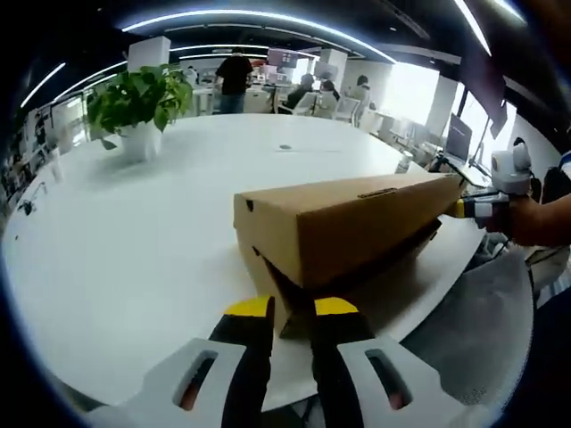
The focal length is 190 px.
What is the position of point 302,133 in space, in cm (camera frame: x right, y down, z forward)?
(4.2, -34.9, 78.2)

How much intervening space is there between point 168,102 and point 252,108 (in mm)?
2779

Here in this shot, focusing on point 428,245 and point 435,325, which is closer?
point 435,325

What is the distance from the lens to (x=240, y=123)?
80.0 cm

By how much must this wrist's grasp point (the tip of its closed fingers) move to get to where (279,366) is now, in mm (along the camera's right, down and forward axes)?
(-11, 116, 29)

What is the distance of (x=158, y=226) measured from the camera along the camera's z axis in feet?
0.891

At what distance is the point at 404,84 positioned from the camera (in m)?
3.578

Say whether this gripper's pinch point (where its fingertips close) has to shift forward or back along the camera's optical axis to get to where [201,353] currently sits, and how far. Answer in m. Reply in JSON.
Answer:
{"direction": "back", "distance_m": 0.074}

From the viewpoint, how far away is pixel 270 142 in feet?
2.095

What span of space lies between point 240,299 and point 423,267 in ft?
1.072

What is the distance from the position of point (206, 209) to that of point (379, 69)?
6.342m

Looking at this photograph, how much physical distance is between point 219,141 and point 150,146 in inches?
9.79

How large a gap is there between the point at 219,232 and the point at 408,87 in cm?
570.5

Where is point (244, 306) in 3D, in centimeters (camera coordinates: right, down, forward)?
(-2.7, 5.2, 9.2)

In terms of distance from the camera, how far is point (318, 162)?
55.3 cm

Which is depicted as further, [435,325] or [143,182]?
[143,182]

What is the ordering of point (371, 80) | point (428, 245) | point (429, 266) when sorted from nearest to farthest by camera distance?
point (429, 266), point (428, 245), point (371, 80)

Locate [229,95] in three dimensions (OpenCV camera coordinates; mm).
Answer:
(-928, -1724, 2294)

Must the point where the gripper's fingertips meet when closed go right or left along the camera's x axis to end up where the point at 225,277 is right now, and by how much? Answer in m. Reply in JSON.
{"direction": "left", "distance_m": 0.087}

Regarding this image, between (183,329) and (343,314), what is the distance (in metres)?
0.192

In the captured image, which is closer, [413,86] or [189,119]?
[189,119]

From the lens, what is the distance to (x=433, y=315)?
0.212 metres

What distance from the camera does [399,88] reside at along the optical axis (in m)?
3.738

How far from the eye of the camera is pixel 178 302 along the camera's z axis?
0.610 ft

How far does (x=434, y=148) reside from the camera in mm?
1814

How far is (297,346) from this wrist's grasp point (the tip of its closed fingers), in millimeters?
114

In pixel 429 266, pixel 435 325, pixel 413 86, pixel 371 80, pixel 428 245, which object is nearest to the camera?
pixel 435 325
